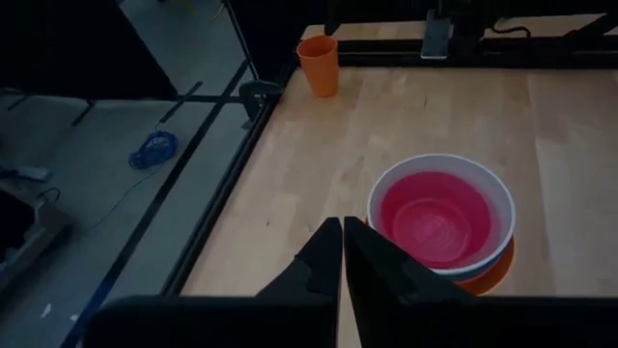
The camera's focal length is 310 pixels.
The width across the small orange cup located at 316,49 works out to 7.1 cm.
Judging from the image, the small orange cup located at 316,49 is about 11.8 cm long.
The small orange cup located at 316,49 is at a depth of 63.5 cm.
